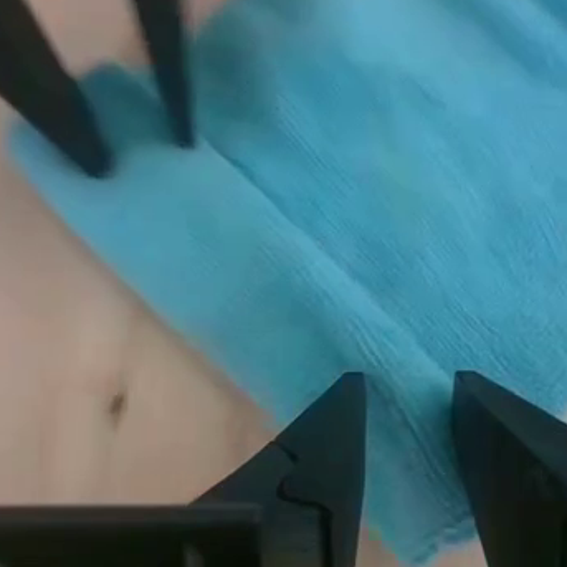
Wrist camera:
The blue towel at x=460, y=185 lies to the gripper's right.
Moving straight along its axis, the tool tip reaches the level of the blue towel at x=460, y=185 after 5.8 cm.
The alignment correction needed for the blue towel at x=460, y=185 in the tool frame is 1.9 cm right and 3.2 cm up.
